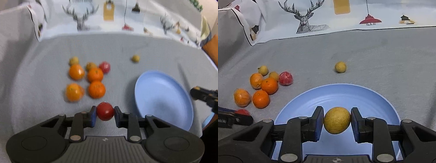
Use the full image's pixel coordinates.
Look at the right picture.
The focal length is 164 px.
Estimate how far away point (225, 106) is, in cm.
32.0
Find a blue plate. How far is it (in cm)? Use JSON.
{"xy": [361, 96], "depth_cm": 28.7}
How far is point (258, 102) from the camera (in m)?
0.302
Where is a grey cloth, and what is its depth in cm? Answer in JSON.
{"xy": [425, 68], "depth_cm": 34.1}
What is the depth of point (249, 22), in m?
0.553
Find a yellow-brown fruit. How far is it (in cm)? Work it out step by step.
Pixel: (337, 120)
Opposite edges: (337, 106), (337, 134)
Size in the image = 134 - 106 = 28 px
Physical size ≈ 2.4 cm
Distance = focal length * physical size / size in the image = 164 * 2.4 / 28 = 14.1 cm
